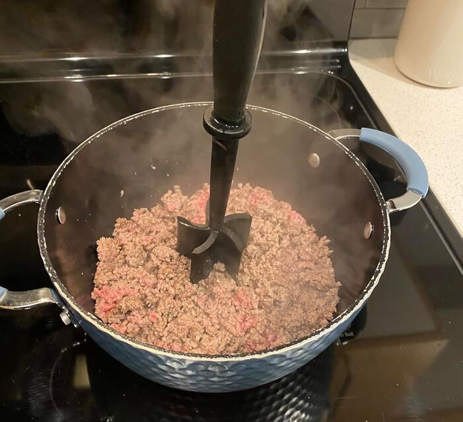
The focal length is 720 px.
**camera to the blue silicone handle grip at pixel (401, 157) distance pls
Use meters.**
Depth: 0.587 m.

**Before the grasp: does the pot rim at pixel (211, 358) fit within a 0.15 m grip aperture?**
No

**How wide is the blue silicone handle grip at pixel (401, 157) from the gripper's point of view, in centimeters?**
1.6 cm, roughly.

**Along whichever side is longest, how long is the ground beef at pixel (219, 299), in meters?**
Roughly 0.202 m.

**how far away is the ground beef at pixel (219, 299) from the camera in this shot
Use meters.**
I'd say 0.596 m.

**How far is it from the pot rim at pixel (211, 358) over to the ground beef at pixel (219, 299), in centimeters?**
I get 14.3 cm.

